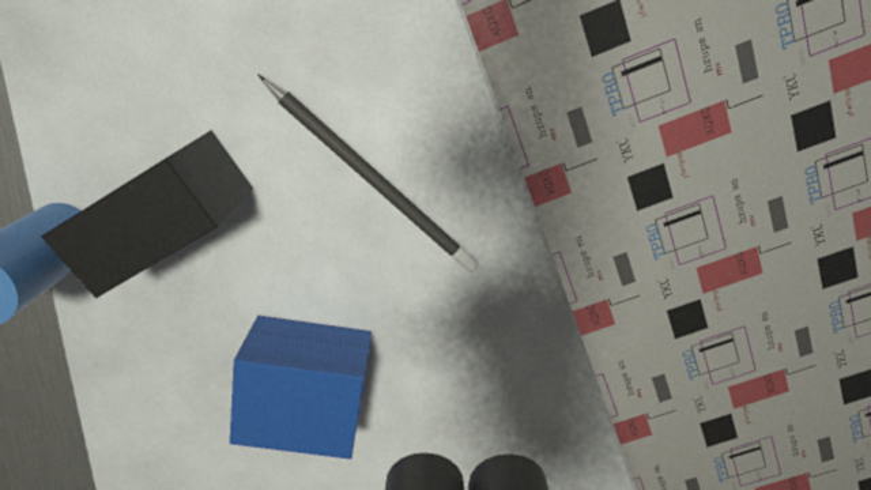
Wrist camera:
Q: To grab the pen, do I steer left or right?
A: left
Q: From the fingertips, how far forward (along the gripper axis) is the box @ column 150, row 215? Report lengths in mm. No need to be exact. Say it as you would aloud.
A: one hundred sixty-three millimetres
Q: Could you work out how far sideways the hand has to go to line up with the box @ column 150, row 215? Report lengths in mm. No need to be exact. Say it as you would aloud.
A: one hundred twenty-eight millimetres left
Q: The cylinder within 200 millimetres of the fingers' ends? (Y/N)
A: N
Q: left/right distance from the fingertips to the block @ column 298, row 387
Report lengths in mm. No need to be exact. Say it as you would aloud.
A: seventy-five millimetres left
